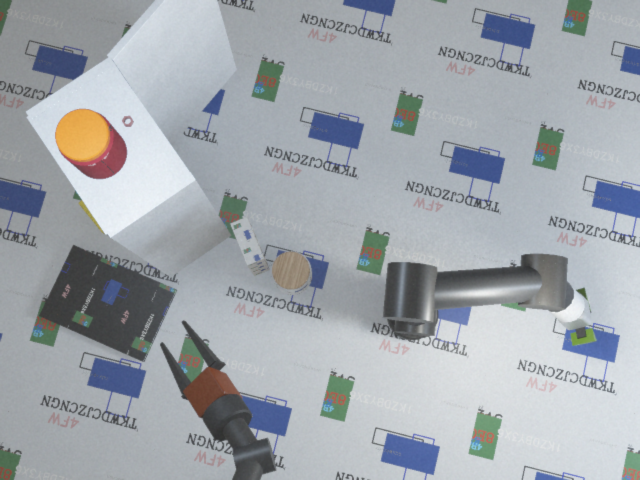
Query: How far back is the box at x=249, y=246 relative to the jar at x=91, y=143, as seen by the camera? Round it. Tell me briefly.
Result: 0.5 metres, approximately.
Query: From where this photo was taken, how far away is the spot at x=521, y=21? Round it. Tell me briefly.
Result: Depth: 2.0 metres.
Query: Need depth of the spot at x=95, y=262 from the camera. Round it. Tell me briefly.
Result: Close to 1.9 metres.
Query: How far does the book at x=108, y=303 lie from the point of view of this shot? Round it. Tell me briefly.
Result: Around 1.9 metres.
Query: What distance is the spot at x=82, y=185 from the camera at? Round it. Tell me briefly.
Result: Approximately 1.4 metres.
